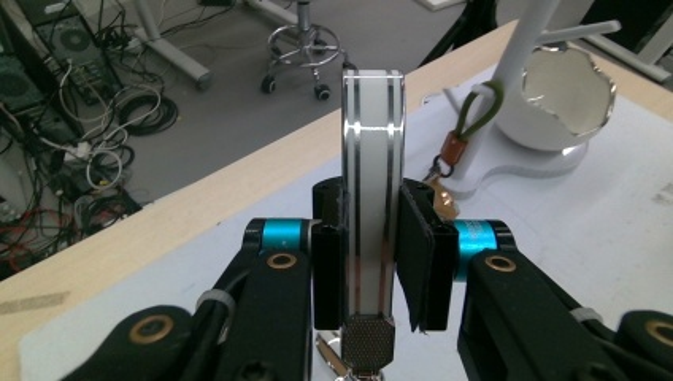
Check which of the tag at (373,159) and the surface at (443,67) is farther from the camera.
=> The surface at (443,67).
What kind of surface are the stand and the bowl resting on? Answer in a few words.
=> A table with a white covering
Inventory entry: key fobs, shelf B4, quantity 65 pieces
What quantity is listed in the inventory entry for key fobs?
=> 65 pieces
The surface at (45,46) and the tag at (373,159): distance?
=> 66.0 inches.
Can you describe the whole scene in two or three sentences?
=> A black gripper with blue parts holds a pale strip-like item with shiny silver edges. Behind it, a white stand has a green looped cord with a brown piece hanging from it, next to a white bowl with an uneven rim. On the floor beyond are tangled cables and the wheeled base of a stool or chair.
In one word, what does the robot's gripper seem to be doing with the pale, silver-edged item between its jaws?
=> Holding
